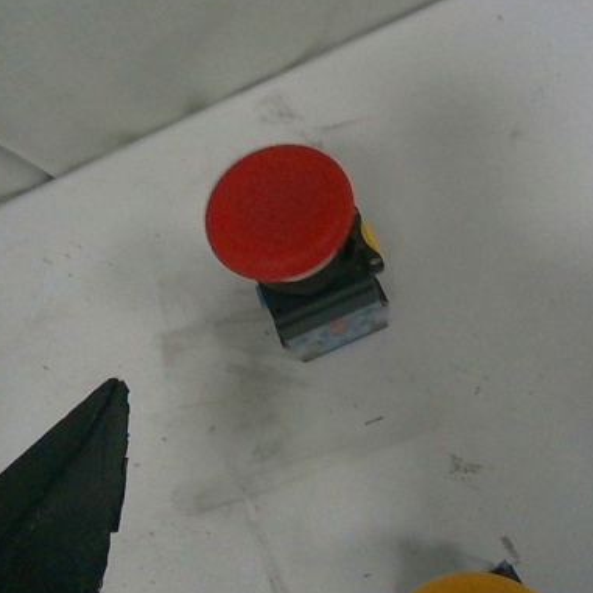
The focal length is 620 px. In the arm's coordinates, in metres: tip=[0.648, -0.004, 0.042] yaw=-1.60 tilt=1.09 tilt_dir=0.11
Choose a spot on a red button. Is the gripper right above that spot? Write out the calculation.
Red button: at (282, 215)
Where the gripper would land: (416, 492)
Offset right in the picture ≈ -0.022 m
Offset up in the picture ≈ 0.052 m
Picture right, in the arm's axes = (cos(yaw), sin(yaw)) = (cos(-1.60), sin(-1.60)) = (-0.029, -1.000)
Picture up, in the arm's axes = (-sin(yaw), cos(yaw)) = (1.000, -0.029)
Move = offset right × picture right + offset up × picture up = -0.022 × (-0.029, -1.000) + 0.052 × (1.000, -0.029) = (0.053, 0.020) m
New position = tip + move = (0.648, -0.004) + (0.053, 0.020) = (0.701, 0.016) m
Length of the move = √(0.053² + 0.020²) = 0.057 m
Lined up (within 0.02 m)? 0.057 ≥ 0.02, so no
